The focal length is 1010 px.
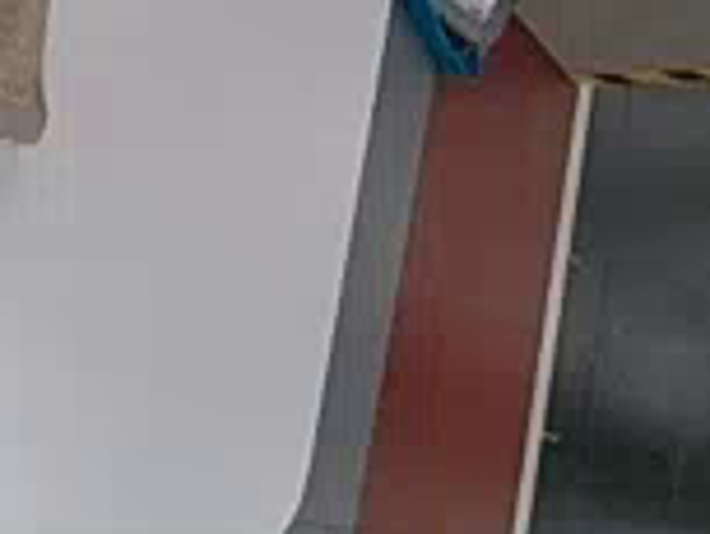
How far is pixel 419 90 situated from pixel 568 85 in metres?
0.921

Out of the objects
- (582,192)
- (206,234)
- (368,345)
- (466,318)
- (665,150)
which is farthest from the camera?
(665,150)

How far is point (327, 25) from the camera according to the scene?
465mm

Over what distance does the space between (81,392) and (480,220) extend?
2.250m

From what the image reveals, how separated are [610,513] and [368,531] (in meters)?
1.629

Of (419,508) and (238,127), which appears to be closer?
(238,127)

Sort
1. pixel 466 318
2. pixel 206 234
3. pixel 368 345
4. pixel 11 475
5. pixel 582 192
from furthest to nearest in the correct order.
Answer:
1. pixel 582 192
2. pixel 466 318
3. pixel 368 345
4. pixel 206 234
5. pixel 11 475

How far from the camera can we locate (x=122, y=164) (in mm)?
359

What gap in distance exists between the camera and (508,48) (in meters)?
2.645

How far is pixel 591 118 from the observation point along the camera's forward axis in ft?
10.494

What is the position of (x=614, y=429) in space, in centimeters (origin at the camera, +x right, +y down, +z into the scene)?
(83.0, 52.5, 356.6)

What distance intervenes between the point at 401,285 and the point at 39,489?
6.261 ft

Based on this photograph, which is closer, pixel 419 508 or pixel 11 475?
pixel 11 475

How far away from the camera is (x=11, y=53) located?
292mm

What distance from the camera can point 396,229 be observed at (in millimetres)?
2192

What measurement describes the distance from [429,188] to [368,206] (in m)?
0.256

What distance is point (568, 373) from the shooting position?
3.157m

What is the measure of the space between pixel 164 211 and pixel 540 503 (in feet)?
9.115

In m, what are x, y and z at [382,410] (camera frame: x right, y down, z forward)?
(0.047, 0.300, 2.200)

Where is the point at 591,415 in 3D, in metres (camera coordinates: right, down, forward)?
(0.711, 0.452, 3.343)

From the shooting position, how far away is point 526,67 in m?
2.752

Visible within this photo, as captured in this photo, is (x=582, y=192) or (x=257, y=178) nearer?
(x=257, y=178)

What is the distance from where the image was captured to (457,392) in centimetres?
249.6
